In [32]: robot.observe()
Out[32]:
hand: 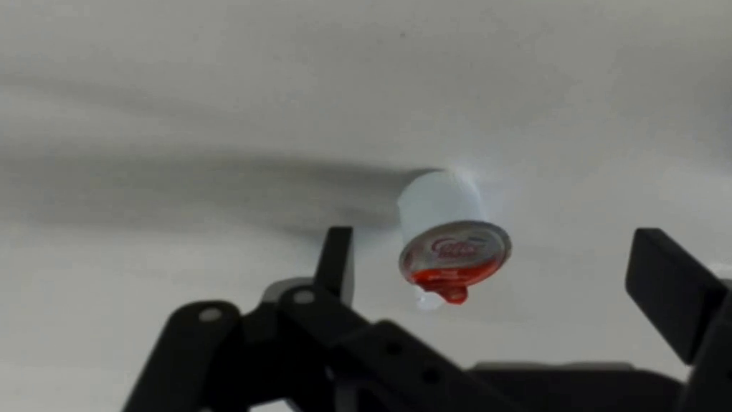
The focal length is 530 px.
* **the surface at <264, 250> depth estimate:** 0.198 m
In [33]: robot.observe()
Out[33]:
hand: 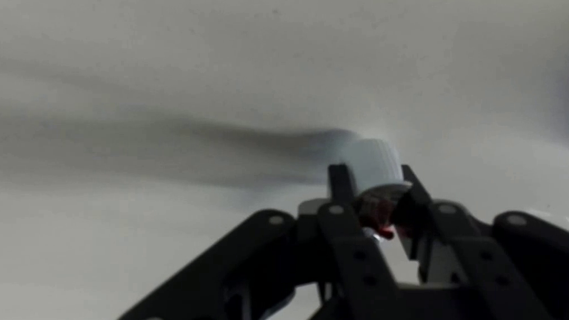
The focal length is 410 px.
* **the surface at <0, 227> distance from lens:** 0.194 m
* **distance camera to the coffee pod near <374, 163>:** 0.150 m
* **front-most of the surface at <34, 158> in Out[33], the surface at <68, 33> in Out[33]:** the surface at <68, 33> in Out[33]
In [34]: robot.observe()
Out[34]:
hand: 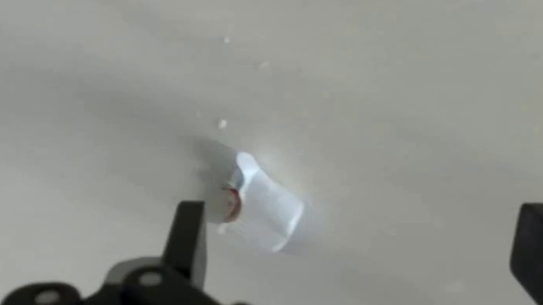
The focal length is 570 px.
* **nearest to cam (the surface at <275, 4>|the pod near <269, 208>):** the surface at <275, 4>
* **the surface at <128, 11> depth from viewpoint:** 0.242 m
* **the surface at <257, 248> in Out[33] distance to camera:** 0.106 m
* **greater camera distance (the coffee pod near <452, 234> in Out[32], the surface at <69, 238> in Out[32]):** the surface at <69, 238> in Out[32]
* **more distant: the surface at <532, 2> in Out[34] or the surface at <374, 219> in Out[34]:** the surface at <374, 219> in Out[34]
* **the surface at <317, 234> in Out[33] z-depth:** 0.123 m
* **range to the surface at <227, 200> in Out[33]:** 0.192 m
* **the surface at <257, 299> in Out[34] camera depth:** 0.303 m
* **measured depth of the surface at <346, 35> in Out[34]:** 0.228 m
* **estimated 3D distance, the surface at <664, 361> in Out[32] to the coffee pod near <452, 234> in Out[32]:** 0.206 m
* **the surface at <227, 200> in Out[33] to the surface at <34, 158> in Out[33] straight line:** 0.080 m
